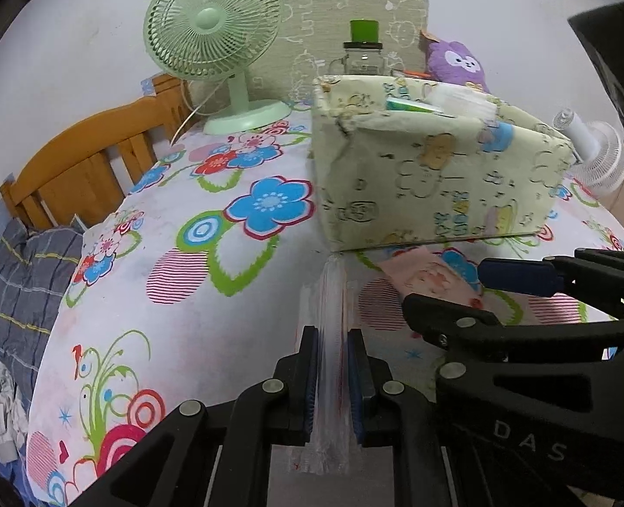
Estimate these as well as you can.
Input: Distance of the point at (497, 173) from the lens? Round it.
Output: 5 inches
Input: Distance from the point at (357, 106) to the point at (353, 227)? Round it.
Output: 6 inches
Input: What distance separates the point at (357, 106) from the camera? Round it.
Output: 9 inches
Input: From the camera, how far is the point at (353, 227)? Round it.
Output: 6 inches
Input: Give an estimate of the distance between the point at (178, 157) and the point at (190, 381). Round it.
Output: 14 inches
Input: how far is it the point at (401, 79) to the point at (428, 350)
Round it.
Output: 10 inches
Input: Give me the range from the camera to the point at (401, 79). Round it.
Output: 9 inches
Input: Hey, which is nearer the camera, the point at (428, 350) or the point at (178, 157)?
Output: The point at (428, 350)
